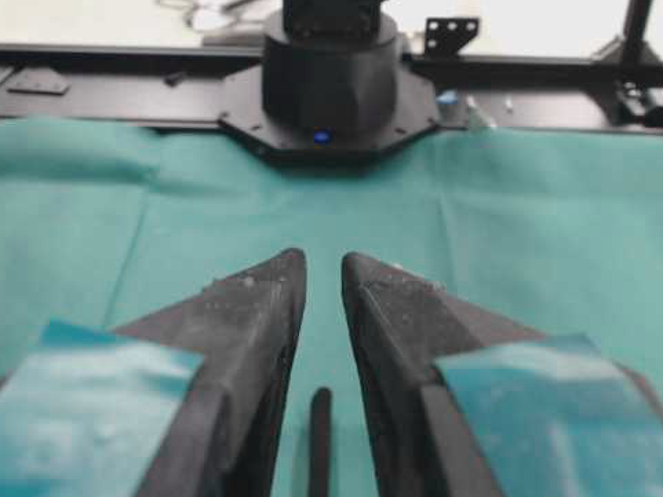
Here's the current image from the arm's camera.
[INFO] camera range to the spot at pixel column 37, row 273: 57.0 cm
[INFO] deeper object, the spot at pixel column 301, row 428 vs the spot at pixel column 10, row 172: The spot at pixel column 10, row 172
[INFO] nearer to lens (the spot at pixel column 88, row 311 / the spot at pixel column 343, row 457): The spot at pixel column 343, row 457
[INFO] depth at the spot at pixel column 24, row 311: 53.4 cm
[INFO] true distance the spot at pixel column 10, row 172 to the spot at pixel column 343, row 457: 38.4 cm
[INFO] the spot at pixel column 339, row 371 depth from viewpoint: 50.0 cm
